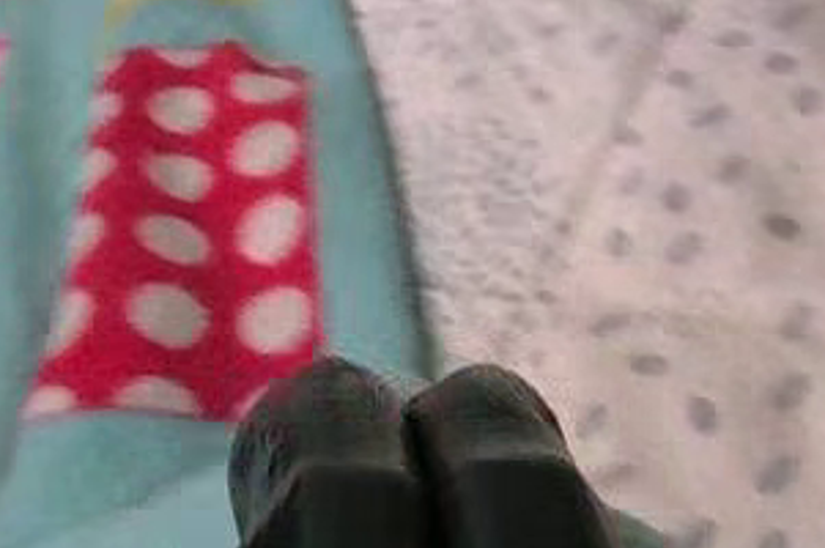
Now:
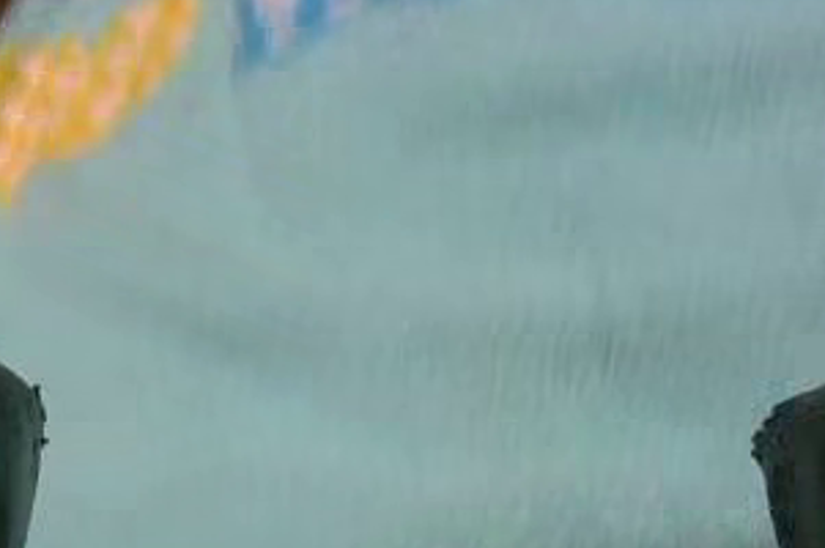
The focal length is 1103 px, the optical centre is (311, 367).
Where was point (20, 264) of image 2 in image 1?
out of view
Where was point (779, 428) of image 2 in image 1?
on the gripper
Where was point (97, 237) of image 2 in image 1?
out of view
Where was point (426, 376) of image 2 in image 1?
out of view
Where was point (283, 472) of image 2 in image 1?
out of view
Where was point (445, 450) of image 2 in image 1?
out of view
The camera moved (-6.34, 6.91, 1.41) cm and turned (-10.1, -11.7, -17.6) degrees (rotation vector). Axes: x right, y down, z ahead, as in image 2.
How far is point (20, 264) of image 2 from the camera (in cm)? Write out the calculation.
Match in image 1: out of view, so can't triangulate
Estimated depth ≈ 36.1 cm
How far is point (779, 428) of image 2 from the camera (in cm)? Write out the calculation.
Match in image 1: it moves with the camera, so can't triangulate
Estimated depth ≈ 10.0 cm
